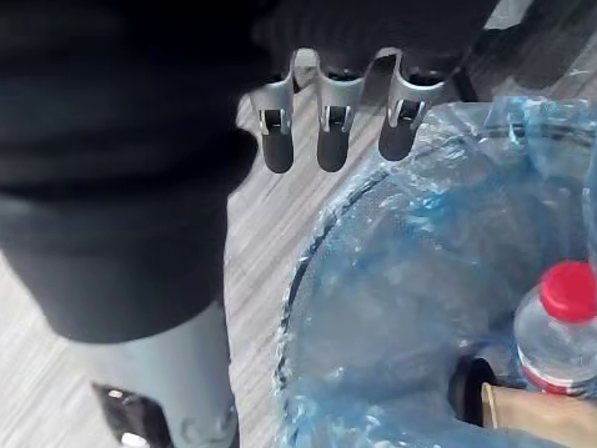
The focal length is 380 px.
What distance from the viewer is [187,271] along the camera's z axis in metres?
0.061

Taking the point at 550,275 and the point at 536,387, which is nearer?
the point at 550,275

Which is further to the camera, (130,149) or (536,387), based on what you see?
(536,387)

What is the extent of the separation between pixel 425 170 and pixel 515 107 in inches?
2.73

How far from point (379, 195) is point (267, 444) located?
47.7cm

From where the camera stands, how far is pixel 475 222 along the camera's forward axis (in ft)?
0.940

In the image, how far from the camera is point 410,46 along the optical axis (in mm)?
72

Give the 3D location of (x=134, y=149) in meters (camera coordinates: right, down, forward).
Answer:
(-0.021, -0.009, 0.049)

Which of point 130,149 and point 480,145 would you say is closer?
point 130,149

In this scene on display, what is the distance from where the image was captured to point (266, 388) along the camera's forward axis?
62.6 centimetres

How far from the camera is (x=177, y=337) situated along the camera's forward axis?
0.222 feet

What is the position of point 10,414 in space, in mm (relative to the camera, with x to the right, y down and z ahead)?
(-1161, 770, 1458)

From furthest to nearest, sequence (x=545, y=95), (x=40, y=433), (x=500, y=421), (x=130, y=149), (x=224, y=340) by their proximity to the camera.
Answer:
(x=40, y=433) → (x=545, y=95) → (x=500, y=421) → (x=224, y=340) → (x=130, y=149)

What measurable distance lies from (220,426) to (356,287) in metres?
0.226

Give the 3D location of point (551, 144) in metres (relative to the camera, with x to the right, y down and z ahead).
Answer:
(0.122, -0.039, 0.186)

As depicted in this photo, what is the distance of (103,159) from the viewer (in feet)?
0.156

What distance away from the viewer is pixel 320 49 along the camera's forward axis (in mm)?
71

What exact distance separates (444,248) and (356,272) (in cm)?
7.4

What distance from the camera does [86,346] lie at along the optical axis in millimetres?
65

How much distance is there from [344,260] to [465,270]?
0.103 metres

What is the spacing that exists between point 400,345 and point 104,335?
28.5cm

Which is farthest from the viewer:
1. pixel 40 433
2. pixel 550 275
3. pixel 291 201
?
pixel 40 433

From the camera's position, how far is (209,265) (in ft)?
0.214
